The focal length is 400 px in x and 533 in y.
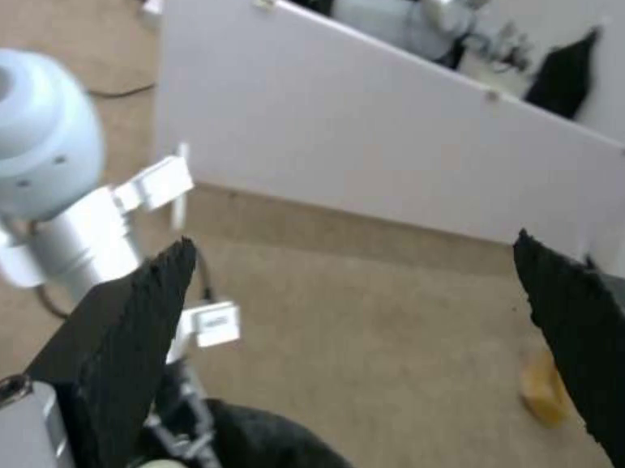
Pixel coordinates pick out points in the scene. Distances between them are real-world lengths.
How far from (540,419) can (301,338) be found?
25.79 inches

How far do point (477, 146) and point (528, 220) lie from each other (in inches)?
16.30

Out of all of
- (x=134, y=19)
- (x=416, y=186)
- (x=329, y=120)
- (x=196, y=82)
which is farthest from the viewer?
(x=134, y=19)

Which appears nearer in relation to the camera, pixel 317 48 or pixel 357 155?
pixel 317 48

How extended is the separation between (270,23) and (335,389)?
0.63 meters

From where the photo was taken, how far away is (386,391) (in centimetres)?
89.8

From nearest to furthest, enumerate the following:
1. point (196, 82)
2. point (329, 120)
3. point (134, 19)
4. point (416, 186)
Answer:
point (196, 82), point (329, 120), point (416, 186), point (134, 19)

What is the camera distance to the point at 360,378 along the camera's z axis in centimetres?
89.6

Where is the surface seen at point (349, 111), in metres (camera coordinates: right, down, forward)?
(0.101, -0.247, 1.065)

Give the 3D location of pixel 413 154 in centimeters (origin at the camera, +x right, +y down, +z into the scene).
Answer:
(30.2, -18.0, 118.3)

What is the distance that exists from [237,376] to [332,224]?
0.53 m

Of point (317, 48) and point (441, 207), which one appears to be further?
point (441, 207)

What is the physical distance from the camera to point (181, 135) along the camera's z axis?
0.99 meters

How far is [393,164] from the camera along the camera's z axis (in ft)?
3.89

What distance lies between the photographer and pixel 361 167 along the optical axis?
1.16m

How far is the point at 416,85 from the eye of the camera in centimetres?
107.2

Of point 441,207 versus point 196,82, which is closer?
point 196,82

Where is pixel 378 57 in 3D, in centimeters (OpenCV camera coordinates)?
(16.9, -33.7, 100.8)

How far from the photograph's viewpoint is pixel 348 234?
1.22 meters

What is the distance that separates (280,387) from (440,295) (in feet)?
1.98

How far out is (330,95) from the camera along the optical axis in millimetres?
1032

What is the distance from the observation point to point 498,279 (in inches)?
53.39

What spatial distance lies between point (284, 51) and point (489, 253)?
0.96 meters
